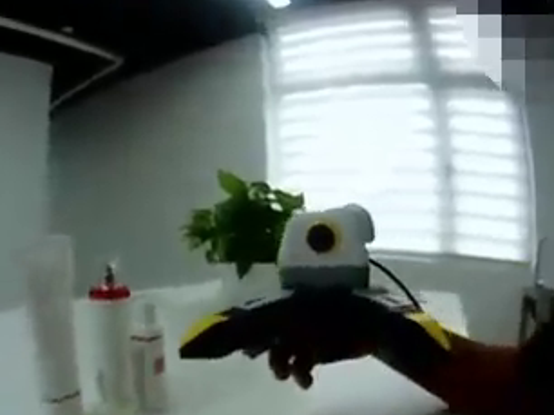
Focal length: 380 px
Along the viewing direction, how far away is the tall white tube seen at (x=55, y=334) (centimetres)? Return JSON. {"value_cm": 29}
Tell me the distance from the viewpoint to the spot at pixel (x=468, y=156). [centimetres] Return JSON. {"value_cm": 219}
Distance of the spot at pixel (x=107, y=212) from the lens (centimetres)? Return JSON. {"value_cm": 332}
200 cm — is the spot at pixel (x=290, y=178) closer than that to the camera? Return JSON. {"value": false}
Depth estimate for the spot at pixel (x=256, y=104), please. [centimetres] Return JSON. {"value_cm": 280}
What's the camera depth reading for the spot at pixel (x=431, y=191) (centimetres)? Return JSON. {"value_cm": 227}
How far does the camera sit from the spot at pixel (x=2, y=196) (centimetres)? Return JSON. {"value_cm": 230}
